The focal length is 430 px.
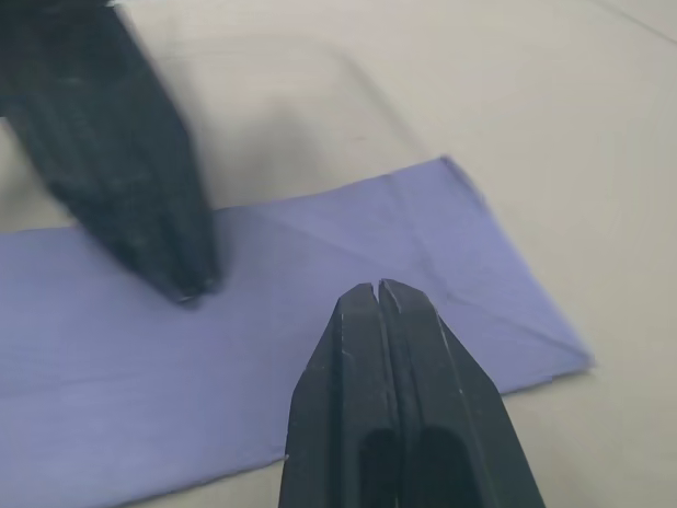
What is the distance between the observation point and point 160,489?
7.7 cm

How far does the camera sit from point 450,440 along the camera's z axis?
0.186ft

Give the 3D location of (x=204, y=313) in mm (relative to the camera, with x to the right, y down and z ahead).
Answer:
(-32, 14, 101)

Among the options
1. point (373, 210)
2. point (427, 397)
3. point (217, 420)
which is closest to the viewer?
point (427, 397)

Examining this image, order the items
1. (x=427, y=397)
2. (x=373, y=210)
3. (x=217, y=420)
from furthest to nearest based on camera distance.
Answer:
(x=373, y=210) → (x=217, y=420) → (x=427, y=397)

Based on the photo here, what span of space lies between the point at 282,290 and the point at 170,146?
4.3 cm

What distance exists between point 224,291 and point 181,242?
1.7cm

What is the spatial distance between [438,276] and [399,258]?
0.011 meters

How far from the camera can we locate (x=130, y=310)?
0.101 meters

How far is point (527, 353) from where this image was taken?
0.311ft

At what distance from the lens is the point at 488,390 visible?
6.4 centimetres

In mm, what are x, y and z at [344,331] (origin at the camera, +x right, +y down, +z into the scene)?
(1, 12, 68)

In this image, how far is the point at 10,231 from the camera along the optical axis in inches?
4.44

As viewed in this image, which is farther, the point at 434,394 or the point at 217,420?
the point at 217,420

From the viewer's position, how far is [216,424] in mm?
85

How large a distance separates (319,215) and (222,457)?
0.220 feet

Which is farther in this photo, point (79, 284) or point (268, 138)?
point (268, 138)

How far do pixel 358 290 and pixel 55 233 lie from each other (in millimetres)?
85

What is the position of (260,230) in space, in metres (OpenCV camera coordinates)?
(-0.021, -0.006, 0.118)

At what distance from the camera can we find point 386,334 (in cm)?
7.0

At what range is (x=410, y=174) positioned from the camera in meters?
0.138

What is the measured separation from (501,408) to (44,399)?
87 mm
